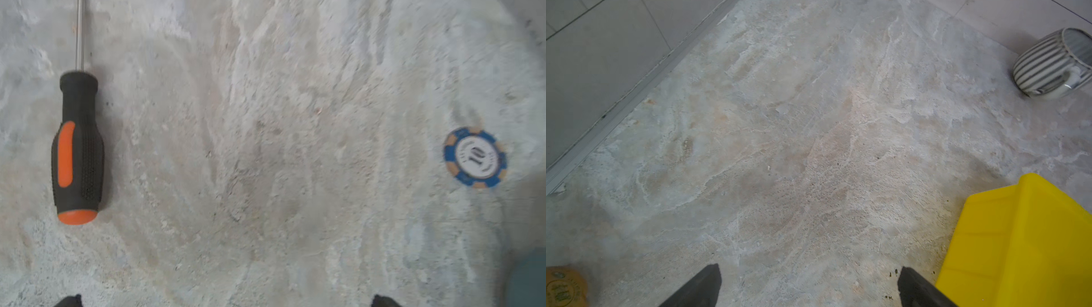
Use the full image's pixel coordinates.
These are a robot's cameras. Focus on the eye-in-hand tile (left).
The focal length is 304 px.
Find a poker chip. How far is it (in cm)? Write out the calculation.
Pixel: (474, 157)
Endpoints: (444, 154), (506, 162)
Size in pixels = sqrt((506 - 444)**2 + (162 - 154)**2) = 63 px
Physical size ~ 4.2 cm
Depth = focal length * physical size / size in pixels = 304 * 4.2 / 63 = 20.3 cm
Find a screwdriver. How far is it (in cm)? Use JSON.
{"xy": [80, 140], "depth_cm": 18.9}
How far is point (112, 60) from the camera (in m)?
0.237
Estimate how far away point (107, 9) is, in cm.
25.3
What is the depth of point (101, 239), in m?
0.198
